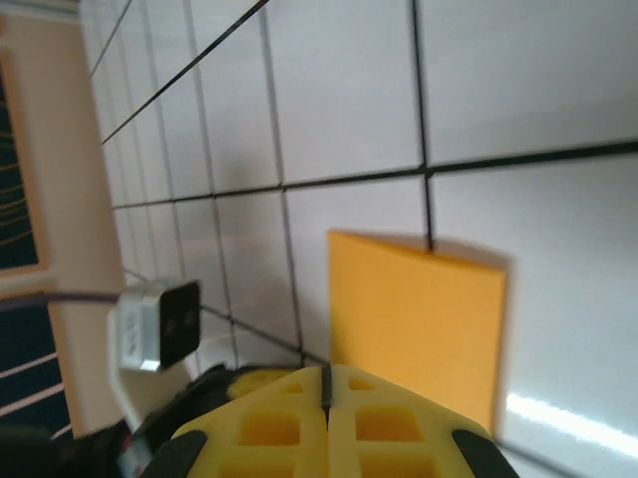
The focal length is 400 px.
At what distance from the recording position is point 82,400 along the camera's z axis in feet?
2.129

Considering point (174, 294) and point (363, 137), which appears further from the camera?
point (174, 294)

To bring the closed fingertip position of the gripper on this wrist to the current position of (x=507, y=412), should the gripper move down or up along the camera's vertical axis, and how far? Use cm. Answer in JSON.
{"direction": "down", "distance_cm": 2.5}

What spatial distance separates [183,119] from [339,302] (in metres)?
0.221

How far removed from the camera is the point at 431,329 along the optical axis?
6.19 inches

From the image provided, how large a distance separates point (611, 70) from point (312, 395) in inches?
4.22

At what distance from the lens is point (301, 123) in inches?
7.97

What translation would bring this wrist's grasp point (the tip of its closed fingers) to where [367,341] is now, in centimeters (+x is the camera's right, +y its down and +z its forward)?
(2.1, 1.3, 9.7)

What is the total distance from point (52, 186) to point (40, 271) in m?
0.133

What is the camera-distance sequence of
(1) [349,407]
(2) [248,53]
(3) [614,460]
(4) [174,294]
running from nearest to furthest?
(1) [349,407], (3) [614,460], (4) [174,294], (2) [248,53]

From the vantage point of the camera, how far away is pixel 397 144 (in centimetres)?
15.6

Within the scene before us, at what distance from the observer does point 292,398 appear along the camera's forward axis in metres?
0.074

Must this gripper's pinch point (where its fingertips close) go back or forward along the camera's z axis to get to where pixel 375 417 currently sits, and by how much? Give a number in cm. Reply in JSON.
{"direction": "back", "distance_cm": 2.2}

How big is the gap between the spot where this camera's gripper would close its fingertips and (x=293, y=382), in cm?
1.5

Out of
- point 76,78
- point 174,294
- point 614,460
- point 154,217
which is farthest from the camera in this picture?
point 76,78

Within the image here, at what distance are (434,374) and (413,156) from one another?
0.088 m

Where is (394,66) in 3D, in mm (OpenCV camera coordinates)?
(29, -68, 151)

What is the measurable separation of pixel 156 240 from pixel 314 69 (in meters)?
0.336

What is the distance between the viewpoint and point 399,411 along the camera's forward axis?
0.230 ft

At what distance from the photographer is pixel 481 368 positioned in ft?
0.465

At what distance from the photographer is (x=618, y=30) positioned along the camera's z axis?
0.316 feet

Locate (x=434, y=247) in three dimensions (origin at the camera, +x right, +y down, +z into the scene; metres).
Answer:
(0.044, 0.002, 0.151)

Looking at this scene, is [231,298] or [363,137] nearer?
[363,137]

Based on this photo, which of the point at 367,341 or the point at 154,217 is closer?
the point at 367,341

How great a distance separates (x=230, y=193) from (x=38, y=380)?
563 mm

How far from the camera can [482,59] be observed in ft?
0.405

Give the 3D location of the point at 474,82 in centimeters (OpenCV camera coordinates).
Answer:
(5.1, -5.2, 12.7)
